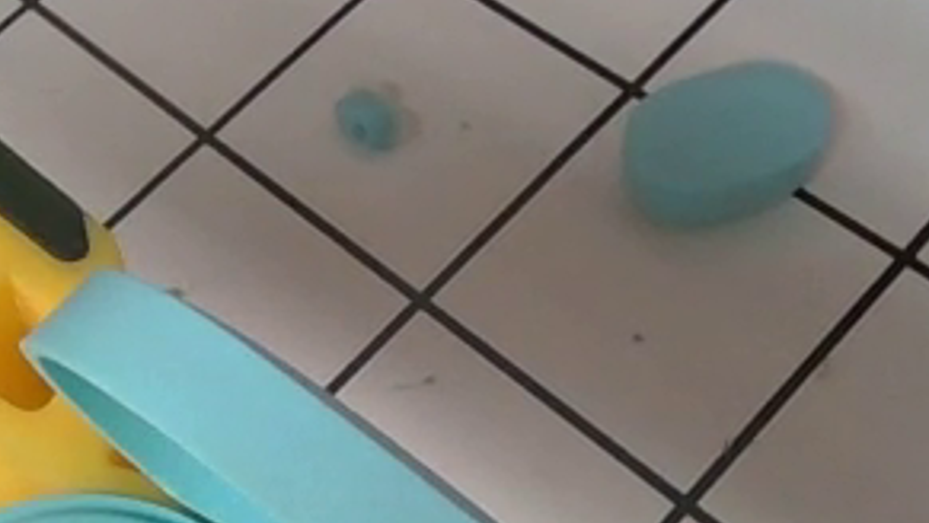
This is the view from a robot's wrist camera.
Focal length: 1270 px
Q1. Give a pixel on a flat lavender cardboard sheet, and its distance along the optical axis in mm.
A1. not in frame

